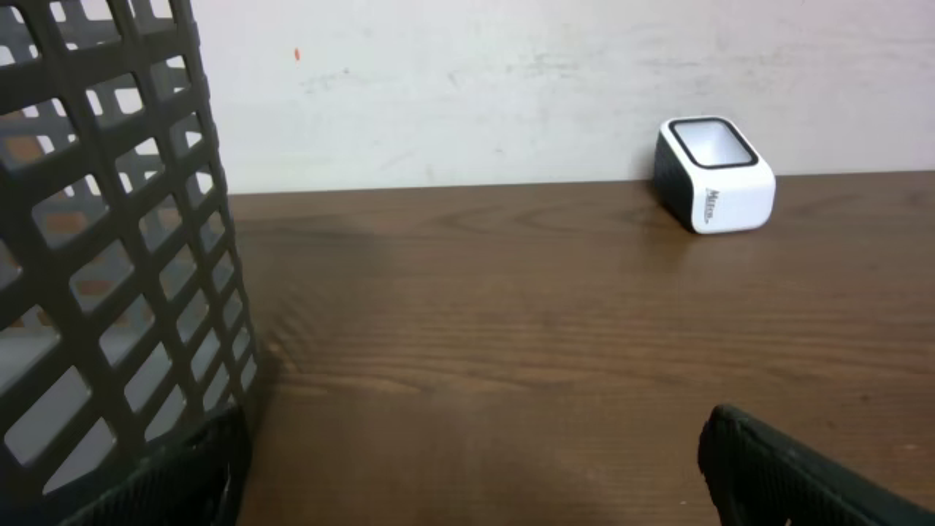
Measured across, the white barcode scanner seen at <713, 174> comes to 0.122 m.
